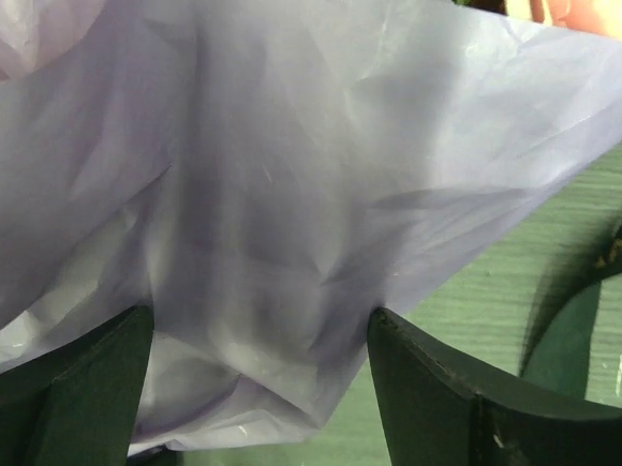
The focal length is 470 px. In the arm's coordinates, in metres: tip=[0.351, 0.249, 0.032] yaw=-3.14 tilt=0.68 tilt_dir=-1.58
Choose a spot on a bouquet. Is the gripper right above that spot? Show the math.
Bouquet: at (238, 163)
Where the gripper would land: (256, 318)
Offset right in the picture ≈ -0.005 m
Offset up in the picture ≈ 0.048 m
Picture right, in the arm's axes = (cos(yaw), sin(yaw)) = (cos(-3.14), sin(-3.14)) = (-1.000, -0.002)
Picture up, in the arm's axes = (-sin(yaw), cos(yaw)) = (0.002, -1.000)
Move = offset right × picture right + offset up × picture up = -0.005 × (-1.000, -0.002) + 0.048 × (0.002, -1.000) = (0.005, -0.048) m
Goal = tip + move = (0.351, 0.249) + (0.005, -0.048) = (0.356, 0.201) m
Length of the move = √(0.005² + (-0.048)²) = 0.048 m
Lined up (within 0.02 m)? 0.048 ≥ 0.02, so no
